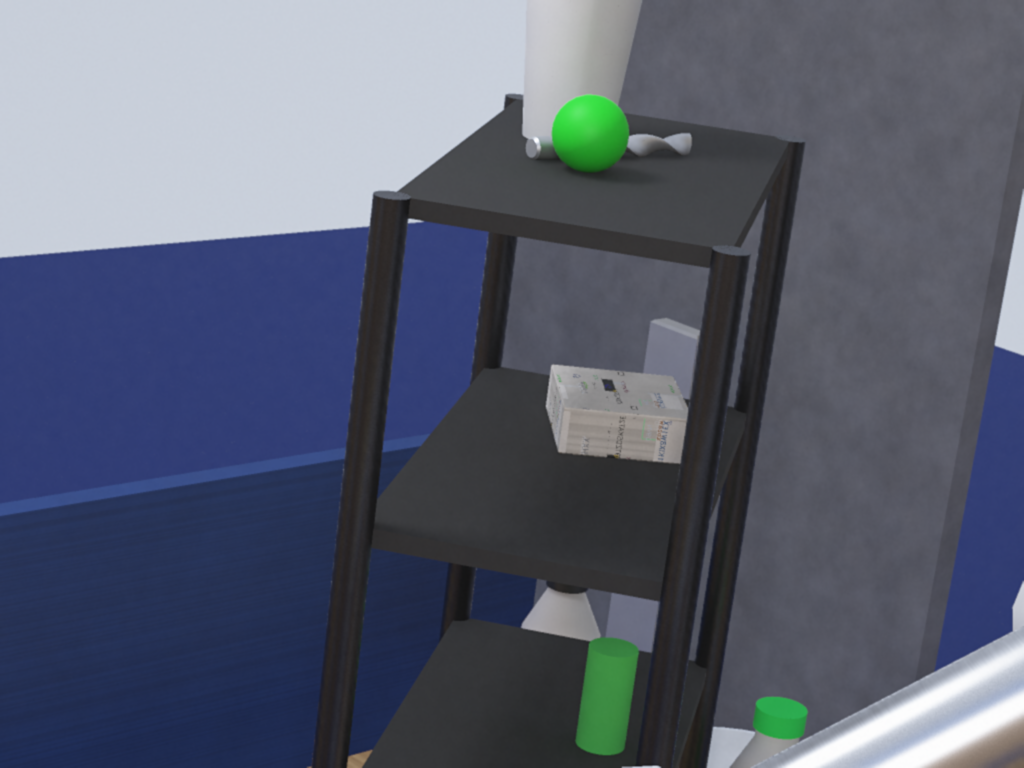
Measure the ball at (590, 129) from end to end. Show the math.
Physical span: about 3.9 cm
Edge pixels: (590, 95), (590, 172)
Apparent span = 172 - 95 = 77 px
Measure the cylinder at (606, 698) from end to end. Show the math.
Physical span: about 6.5 cm
Edge pixels: (598, 753), (615, 638)
Apparent span = sqrt((615 - 598)^2 + (753 - 638)^2) = 116 px
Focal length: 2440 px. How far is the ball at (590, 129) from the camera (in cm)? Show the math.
Distance from the camera = focal length * physical span / apparent span = 2440 * 3.9 / 77 = 123.6 cm
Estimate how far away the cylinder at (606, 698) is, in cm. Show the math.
Distance from the camera = focal length * physical span / apparent span = 2440 * 6.5 / 116 = 136.7 cm
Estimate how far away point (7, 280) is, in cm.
609.5
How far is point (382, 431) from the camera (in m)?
1.176
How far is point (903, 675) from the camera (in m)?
3.360
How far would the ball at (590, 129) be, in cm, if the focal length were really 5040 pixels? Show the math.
Distance from the camera = focal length * physical span / apparent span = 5040 * 3.9 / 77 = 255.3 cm
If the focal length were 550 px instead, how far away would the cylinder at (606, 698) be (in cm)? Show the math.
Distance from the camera = focal length * physical span / apparent span = 550 * 6.5 / 116 = 30.8 cm
